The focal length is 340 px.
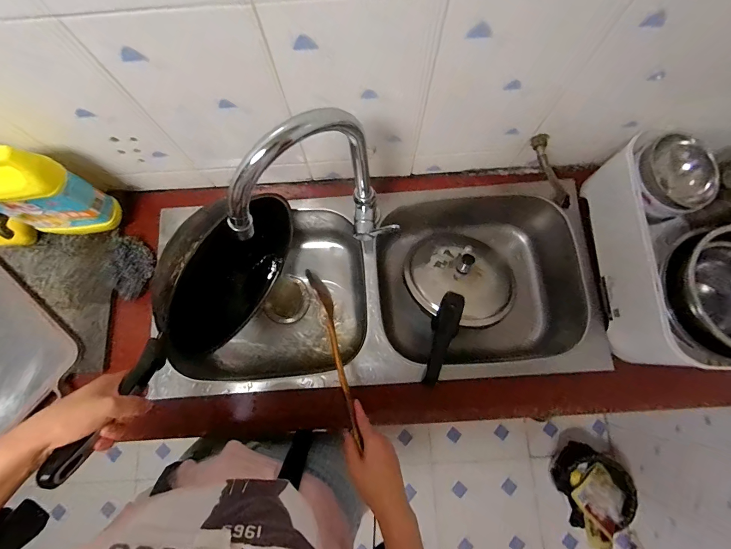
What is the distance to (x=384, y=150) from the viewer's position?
0.61 m

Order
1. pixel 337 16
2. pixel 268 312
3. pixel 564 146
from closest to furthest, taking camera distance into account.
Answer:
pixel 337 16, pixel 564 146, pixel 268 312

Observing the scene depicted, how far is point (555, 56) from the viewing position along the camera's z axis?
1.418 ft

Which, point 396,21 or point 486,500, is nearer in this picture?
point 396,21

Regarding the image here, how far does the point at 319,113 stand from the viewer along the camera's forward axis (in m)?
0.36

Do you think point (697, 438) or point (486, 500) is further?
point (486, 500)

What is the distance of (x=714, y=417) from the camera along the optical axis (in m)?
0.95

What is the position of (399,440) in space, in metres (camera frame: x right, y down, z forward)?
(0.136, 0.664, 1.378)

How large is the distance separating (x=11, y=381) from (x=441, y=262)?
32.09 inches

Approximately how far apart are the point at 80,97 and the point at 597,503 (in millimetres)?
1623

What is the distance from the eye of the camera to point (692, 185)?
54.9cm

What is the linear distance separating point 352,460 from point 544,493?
1.21 meters

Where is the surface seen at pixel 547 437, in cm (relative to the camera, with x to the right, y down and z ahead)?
(69.8, 62.6, 132.5)

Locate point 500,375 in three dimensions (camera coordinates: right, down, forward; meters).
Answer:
(0.238, 0.178, 0.609)

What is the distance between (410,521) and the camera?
0.42 m

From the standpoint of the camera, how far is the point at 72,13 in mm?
349

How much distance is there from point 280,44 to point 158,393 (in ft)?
1.96

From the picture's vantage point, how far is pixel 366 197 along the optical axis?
1.921ft

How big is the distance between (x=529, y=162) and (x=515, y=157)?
0.148 feet

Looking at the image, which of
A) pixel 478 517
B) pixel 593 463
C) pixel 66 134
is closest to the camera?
pixel 66 134

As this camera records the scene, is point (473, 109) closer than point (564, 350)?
Yes

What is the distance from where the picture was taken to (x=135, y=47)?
39.4 cm

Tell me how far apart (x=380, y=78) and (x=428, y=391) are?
19.58 inches
